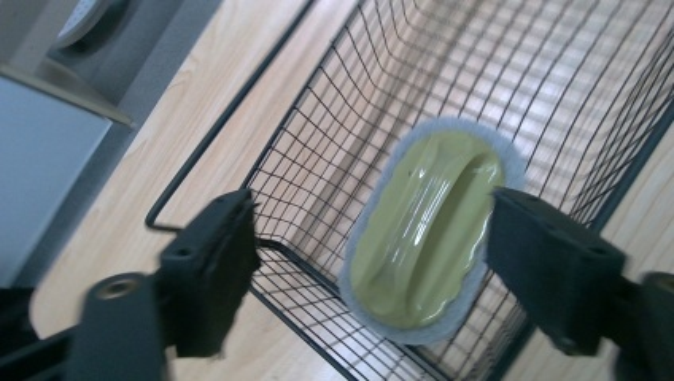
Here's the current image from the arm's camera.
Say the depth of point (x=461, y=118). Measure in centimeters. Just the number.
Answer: 22.9
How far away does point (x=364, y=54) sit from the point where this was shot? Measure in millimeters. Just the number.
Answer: 267
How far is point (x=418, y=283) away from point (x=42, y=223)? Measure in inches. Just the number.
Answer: 59.2
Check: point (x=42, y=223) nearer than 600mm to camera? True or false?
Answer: False.
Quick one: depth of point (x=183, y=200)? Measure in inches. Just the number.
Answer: 12.2
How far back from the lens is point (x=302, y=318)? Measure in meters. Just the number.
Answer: 0.242
